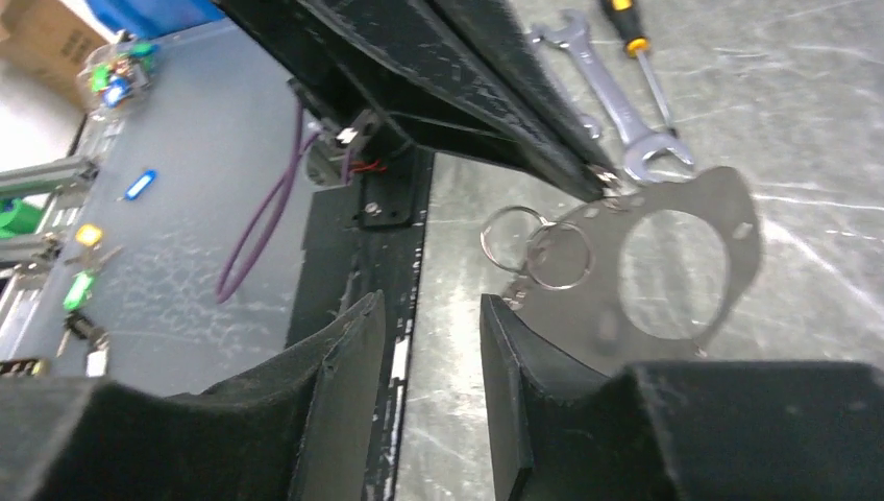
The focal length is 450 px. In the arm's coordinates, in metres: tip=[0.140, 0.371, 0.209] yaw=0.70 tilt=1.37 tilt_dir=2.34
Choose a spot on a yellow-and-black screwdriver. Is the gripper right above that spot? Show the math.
Yellow-and-black screwdriver: at (636, 41)
Where the gripper would land: (534, 400)
Offset right in the image ≈ 0.119 m
Offset up in the image ≈ 0.293 m
Image right, in the arm's axes = (cos(yaw), sin(yaw)) = (cos(0.70), sin(0.70)) = (0.765, 0.644)
Image up, in the arm's axes = (-sin(yaw), cos(yaw)) = (-0.644, 0.765)
Move = offset right × image right + offset up × image up = 0.119 × (0.765, 0.644) + 0.293 × (-0.644, 0.765) = (-0.098, 0.301) m
Target = tip + move = (0.140, 0.371) + (-0.098, 0.301) = (0.042, 0.672) m
Distance to move = √((-0.098)² + 0.301²) = 0.317 m
Lined up (within 0.02 m)? 0.317 ≥ 0.02, so no
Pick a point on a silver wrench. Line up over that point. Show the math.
Silver wrench: at (645, 143)
Where the gripper would land: (534, 400)
Offset right in the image ≈ 0.107 m
Offset up in the image ≈ 0.189 m
Image right, in the arm's axes = (cos(yaw), sin(yaw)) = (cos(0.70), sin(0.70)) = (0.765, 0.644)
Image up, in the arm's axes = (-sin(yaw), cos(yaw)) = (-0.644, 0.765)
Move = offset right × image right + offset up × image up = 0.107 × (0.765, 0.644) + 0.189 × (-0.644, 0.765) = (-0.040, 0.213) m
Target = tip + move = (0.140, 0.371) + (-0.040, 0.213) = (0.100, 0.584) m
Distance to move = √((-0.040)² + 0.213²) = 0.217 m
Lined up before moving (within 0.02 m)? 0.217 ≥ 0.02, so no
